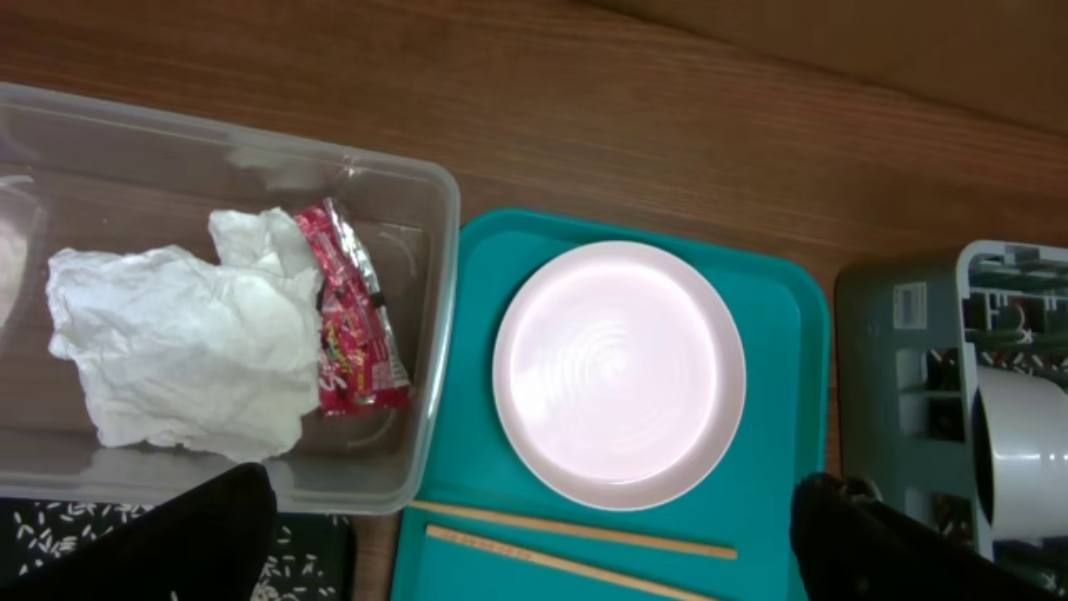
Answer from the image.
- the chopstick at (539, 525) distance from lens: 0.372 m
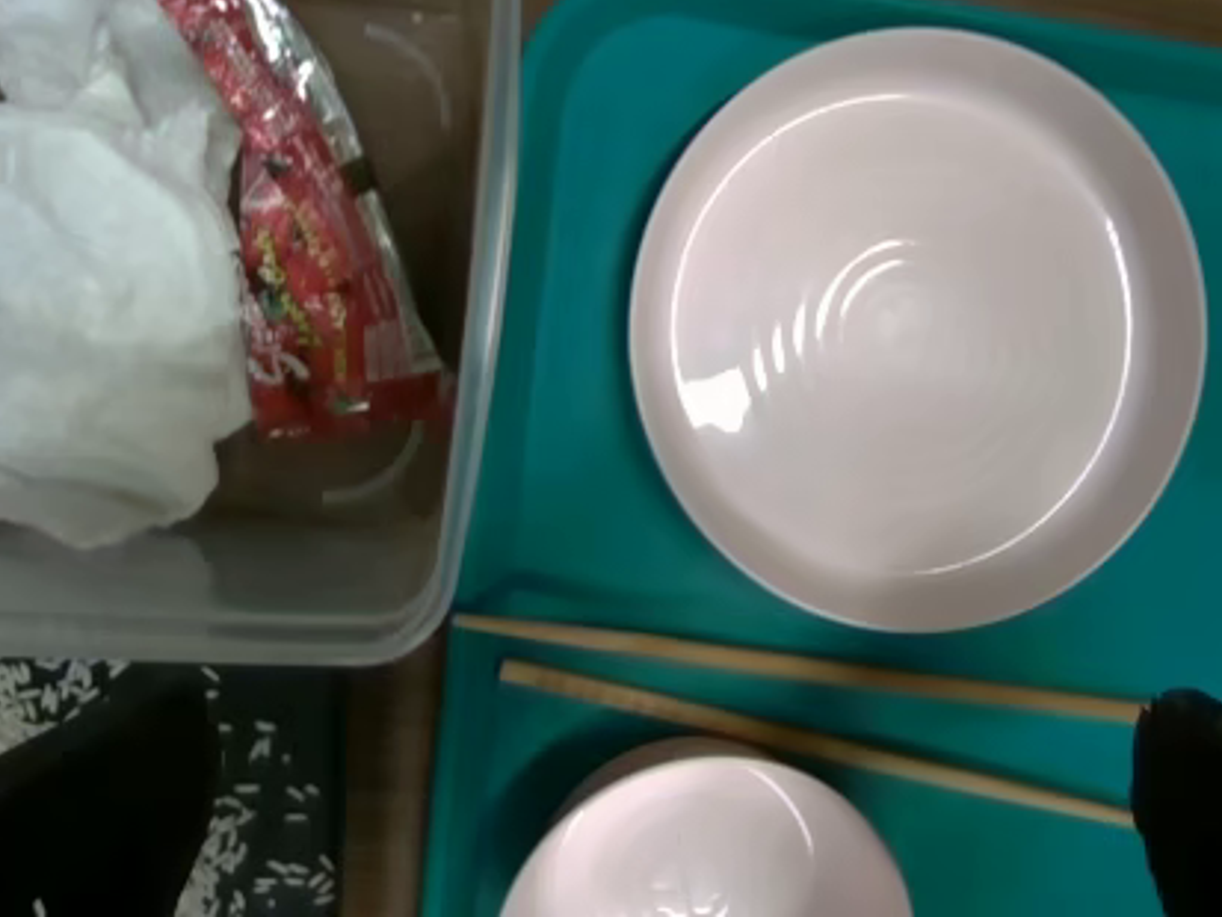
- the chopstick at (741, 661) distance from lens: 0.311 m
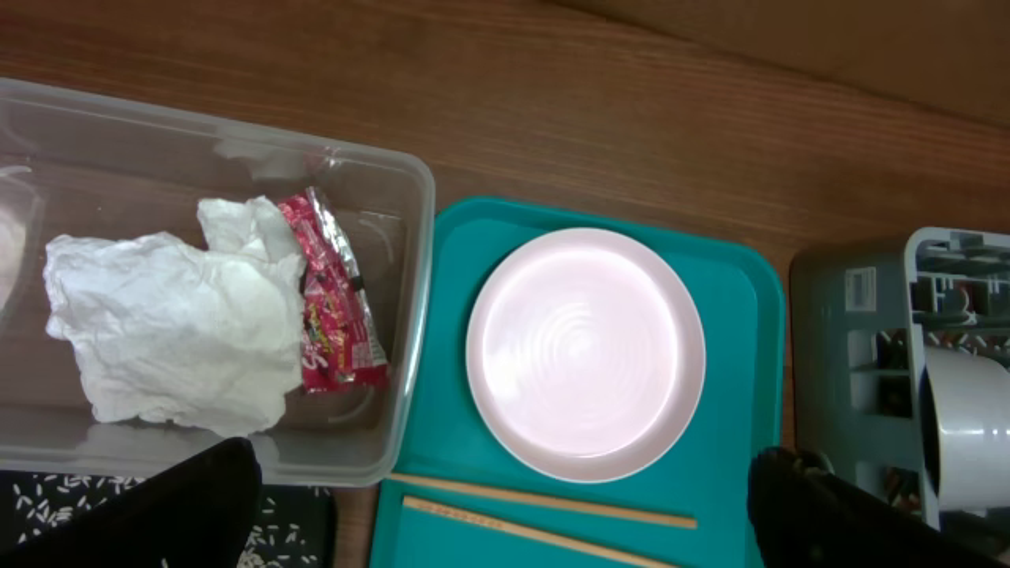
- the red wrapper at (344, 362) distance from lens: 0.351 m
